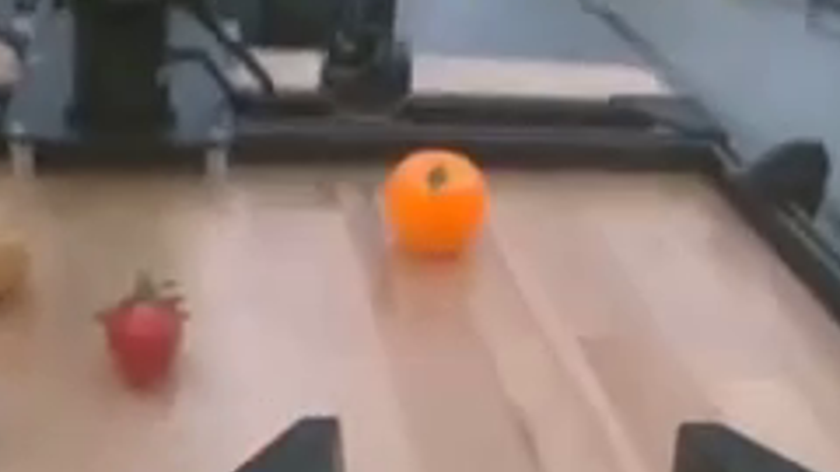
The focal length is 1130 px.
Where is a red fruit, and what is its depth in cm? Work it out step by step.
Position in the image: (141, 319)
Edge pixels: (133, 296), (164, 374)
Size in the image = √((164 − 133)² + (374 − 296)²) = 84 px
Actual size ≈ 3.5 cm
Distance = focal length × actual size ÷ size in the image = 1130 × 3.5 ÷ 84 = 47.1 cm
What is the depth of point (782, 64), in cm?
368.7
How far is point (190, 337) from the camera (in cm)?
51.0
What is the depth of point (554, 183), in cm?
69.2
